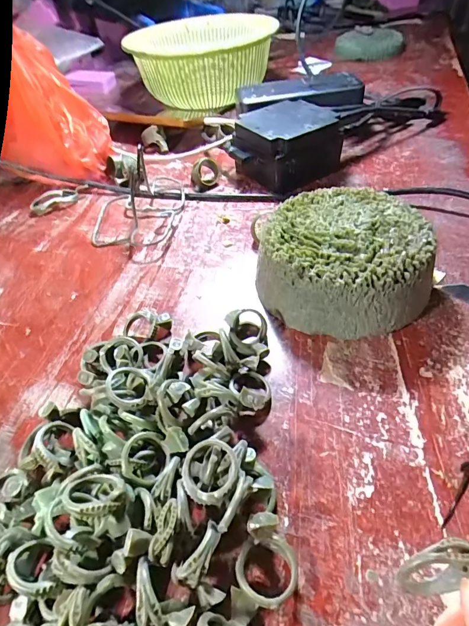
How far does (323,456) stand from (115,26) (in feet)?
2.644

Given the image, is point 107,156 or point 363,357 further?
point 107,156

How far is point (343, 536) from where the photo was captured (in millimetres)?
157

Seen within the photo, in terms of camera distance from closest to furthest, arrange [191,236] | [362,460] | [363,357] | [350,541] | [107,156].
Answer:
1. [350,541]
2. [362,460]
3. [363,357]
4. [191,236]
5. [107,156]

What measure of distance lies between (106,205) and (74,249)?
0.218 ft

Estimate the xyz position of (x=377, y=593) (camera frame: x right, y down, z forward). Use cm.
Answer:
(5.3, 10.4, 14.3)

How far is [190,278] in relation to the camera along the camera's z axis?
27.9cm

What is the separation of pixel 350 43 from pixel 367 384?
25.10 inches

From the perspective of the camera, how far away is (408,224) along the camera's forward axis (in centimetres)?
22.9

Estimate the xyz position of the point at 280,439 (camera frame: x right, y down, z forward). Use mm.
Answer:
(23, 62, 188)

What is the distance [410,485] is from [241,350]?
107 millimetres

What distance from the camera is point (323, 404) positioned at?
200 mm

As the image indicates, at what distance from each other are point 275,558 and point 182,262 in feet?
0.668

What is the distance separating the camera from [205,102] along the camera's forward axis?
48.5cm

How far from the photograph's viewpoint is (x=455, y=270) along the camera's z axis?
26.2 cm

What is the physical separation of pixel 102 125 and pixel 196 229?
0.162 m

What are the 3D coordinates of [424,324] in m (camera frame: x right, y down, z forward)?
(0.115, 0.007, 0.231)

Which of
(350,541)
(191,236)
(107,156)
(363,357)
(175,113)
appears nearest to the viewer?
(350,541)

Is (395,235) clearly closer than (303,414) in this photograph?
No

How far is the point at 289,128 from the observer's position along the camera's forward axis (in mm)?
330

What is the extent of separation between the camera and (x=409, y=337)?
0.224m

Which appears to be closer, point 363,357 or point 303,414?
point 303,414

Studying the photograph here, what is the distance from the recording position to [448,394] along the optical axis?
7.76 inches
